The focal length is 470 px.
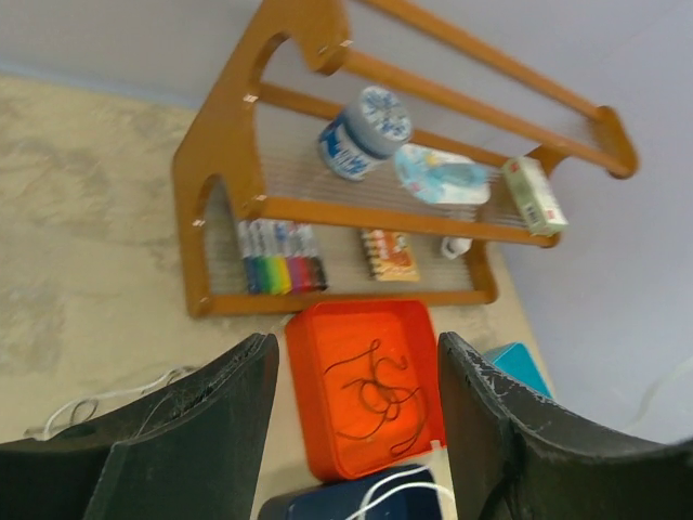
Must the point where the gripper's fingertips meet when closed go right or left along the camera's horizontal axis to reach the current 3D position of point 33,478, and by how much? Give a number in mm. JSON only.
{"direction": "left", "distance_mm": 34}

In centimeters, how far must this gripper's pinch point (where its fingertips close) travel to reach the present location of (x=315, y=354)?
35.1

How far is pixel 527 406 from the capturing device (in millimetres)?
84

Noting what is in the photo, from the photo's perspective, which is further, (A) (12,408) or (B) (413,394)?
(B) (413,394)

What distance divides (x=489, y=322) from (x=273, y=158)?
1.656ft

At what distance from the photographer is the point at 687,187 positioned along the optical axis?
669mm

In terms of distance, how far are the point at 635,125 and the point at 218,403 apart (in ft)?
2.758

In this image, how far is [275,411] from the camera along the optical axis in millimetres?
495

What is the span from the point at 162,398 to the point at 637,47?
2.910ft

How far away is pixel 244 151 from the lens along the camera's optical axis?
1.279 feet

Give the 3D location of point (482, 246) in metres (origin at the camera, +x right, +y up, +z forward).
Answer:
(0.230, 0.023, 0.770)

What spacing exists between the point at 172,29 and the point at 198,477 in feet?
1.676

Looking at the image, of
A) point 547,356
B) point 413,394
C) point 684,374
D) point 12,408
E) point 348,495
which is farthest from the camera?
point 547,356

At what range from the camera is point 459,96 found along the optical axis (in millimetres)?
381

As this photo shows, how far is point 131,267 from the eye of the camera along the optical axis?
47.2 cm

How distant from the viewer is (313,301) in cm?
54.9

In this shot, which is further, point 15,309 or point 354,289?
point 354,289

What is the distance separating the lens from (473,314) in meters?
0.755

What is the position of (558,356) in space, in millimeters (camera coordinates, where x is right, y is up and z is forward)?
(390, -178, 826)

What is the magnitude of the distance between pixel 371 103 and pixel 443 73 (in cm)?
7.2

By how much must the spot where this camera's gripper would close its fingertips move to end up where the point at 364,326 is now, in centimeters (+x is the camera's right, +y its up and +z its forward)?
(2.1, -6.1, 46.0)

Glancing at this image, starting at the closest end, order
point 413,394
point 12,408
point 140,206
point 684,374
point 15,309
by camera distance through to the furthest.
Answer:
point 12,408, point 15,309, point 140,206, point 413,394, point 684,374

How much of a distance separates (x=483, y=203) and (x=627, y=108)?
1.164 feet

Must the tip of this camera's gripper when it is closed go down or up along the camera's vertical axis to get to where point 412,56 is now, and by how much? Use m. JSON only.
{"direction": "up", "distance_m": 0.201}

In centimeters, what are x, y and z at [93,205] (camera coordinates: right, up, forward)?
(-24.8, 5.4, 47.6)

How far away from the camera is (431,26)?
0.404 m

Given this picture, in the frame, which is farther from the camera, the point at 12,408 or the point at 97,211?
the point at 97,211
